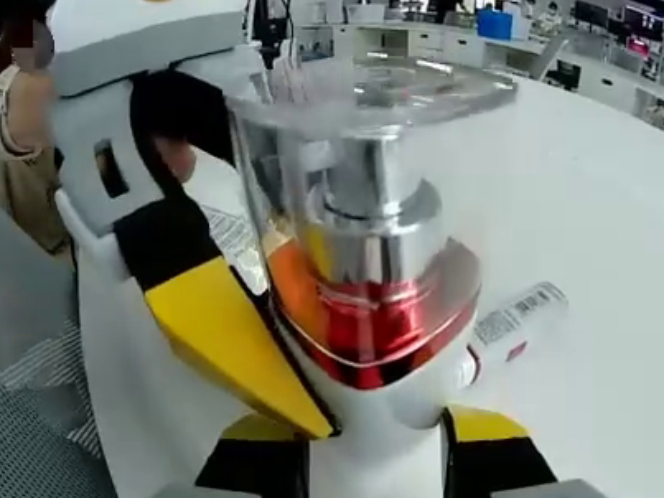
camera-nearest of pixel (567, 432) and pixel (211, 187)	Pixel (567, 432)
est. distance pixel (243, 56) to the small white labelled tube at pixel (513, 315)	0.185 m
farther object (the small white labelled tube at pixel (513, 315) | pixel (368, 30))	Pixel (368, 30)
range to pixel (509, 228)	0.277 m
pixel (243, 56) vs pixel (262, 396) farther	Pixel (243, 56)
depth to pixel (503, 315)	0.172 m
